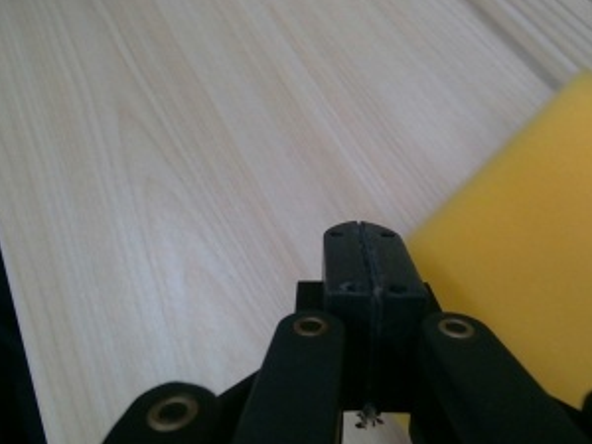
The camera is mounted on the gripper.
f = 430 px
How far away from the viewer does pixel <296, 204> sit? (in centimeters) Leave out the unit.
Answer: 16.0
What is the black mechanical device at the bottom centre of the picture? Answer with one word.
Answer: Gripper
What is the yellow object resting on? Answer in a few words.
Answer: A light wood-grain surface
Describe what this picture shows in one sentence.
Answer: A black robotic gripper with its jaws closed is held above a pale wood-grain surface, with a flat-sided yellow object to the right.
From the camera, how far is pixel <547, 105>? (in centimeters) Leave out the unit.
Answer: 14.9
So how far away from us is the yellow sponge at <591, 255> in this picture? (in centimeters) Leave out the unit.
Answer: 11.1
